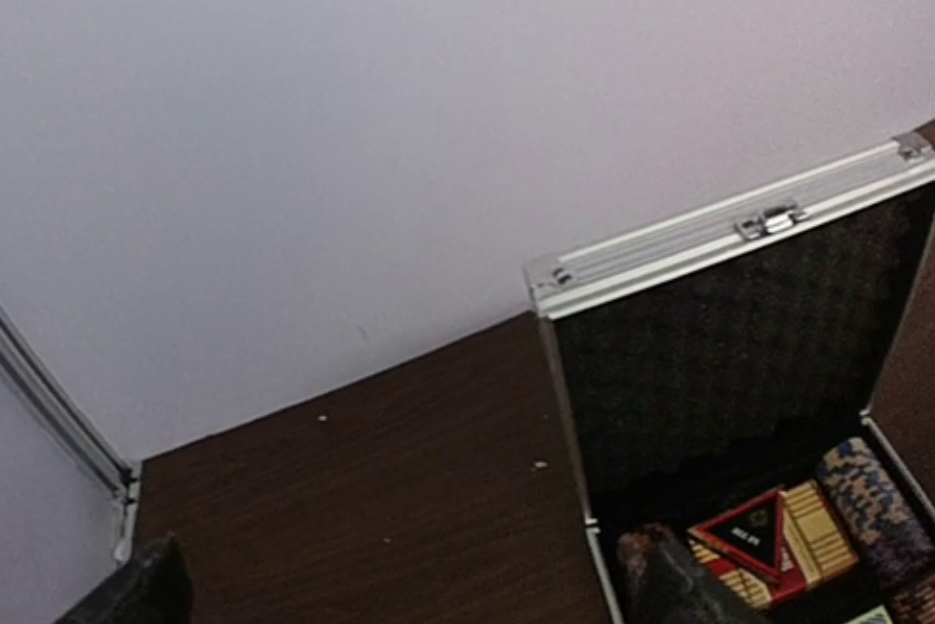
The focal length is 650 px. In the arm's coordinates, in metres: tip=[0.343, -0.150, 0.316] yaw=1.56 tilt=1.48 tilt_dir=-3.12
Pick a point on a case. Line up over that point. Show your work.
Case: pixel (582, 404)
Where the gripper would land: below the picture
Offset right in the picture ≈ 0.041 m
Offset up in the picture ≈ 0.166 m
Picture right, in the arm's axes = (cos(yaw), sin(yaw)) = (cos(1.56), sin(1.56)) = (0.011, 1.000)
Picture up, in the arm's axes = (-sin(yaw), cos(yaw)) = (-1.000, 0.011)
Move = offset right × picture right + offset up × picture up = 0.041 × (0.011, 1.000) + 0.166 × (-1.000, 0.011) = (-0.166, 0.043) m
Target = tip + move = (0.343, -0.150) + (-0.166, 0.043) = (0.177, -0.107) m
Length of the move = √((-0.166)² + 0.043²) = 0.171 m
Lined up already (within 0.02 m)? 0.171 ≥ 0.02, so no
